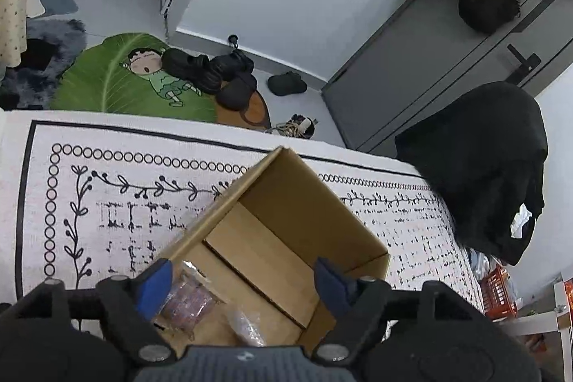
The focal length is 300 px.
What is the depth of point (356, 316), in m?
0.076
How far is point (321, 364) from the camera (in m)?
0.058
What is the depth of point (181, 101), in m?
1.018
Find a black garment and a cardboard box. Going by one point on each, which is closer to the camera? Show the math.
Black garment: pixel (479, 152), depth ≈ 51.6 cm
Cardboard box: pixel (257, 244), depth ≈ 31.4 cm
Comparison: 31.4 < 51.6
Closer: cardboard box
